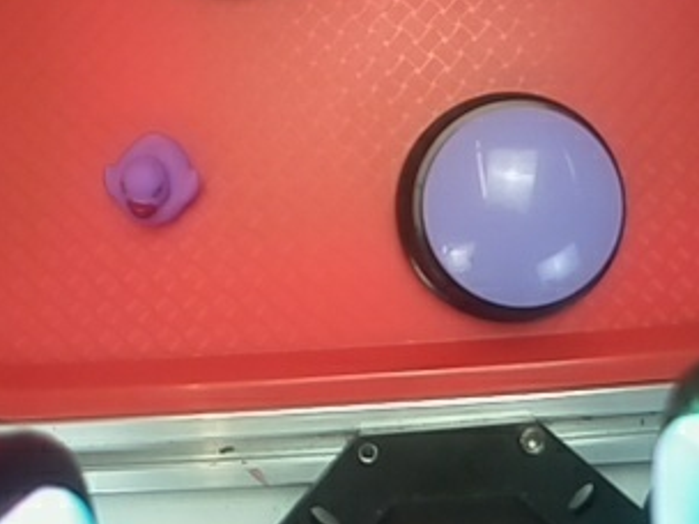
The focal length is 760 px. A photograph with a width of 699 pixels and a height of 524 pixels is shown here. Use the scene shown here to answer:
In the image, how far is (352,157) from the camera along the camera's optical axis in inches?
11.33

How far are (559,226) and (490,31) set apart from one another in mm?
84

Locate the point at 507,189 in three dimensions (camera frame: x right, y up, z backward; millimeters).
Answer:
(53, 24, -255)

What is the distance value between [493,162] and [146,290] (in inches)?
5.45

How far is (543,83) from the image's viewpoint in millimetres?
284

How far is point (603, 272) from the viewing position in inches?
10.17

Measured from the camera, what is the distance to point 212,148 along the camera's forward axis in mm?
289

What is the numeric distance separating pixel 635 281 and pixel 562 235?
0.160 feet

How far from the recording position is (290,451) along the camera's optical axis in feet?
0.94

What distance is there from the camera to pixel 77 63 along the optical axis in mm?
292

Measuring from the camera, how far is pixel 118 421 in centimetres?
29.0

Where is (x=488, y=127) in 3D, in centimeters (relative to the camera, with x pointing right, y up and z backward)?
(4.7, 4.6, -25.5)

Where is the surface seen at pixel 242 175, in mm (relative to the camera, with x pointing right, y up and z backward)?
(-41, 32, -289)

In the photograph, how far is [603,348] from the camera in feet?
0.92

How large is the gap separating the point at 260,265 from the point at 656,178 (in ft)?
0.51

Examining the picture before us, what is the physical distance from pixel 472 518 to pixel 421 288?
0.08 m

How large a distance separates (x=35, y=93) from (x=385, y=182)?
140mm

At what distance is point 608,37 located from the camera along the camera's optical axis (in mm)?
283
